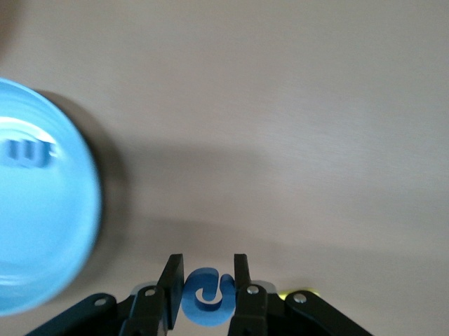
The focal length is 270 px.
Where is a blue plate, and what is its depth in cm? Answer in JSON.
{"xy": [50, 190], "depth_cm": 23.4}
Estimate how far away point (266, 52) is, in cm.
22.2
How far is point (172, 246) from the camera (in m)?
0.238
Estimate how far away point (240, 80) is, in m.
0.225
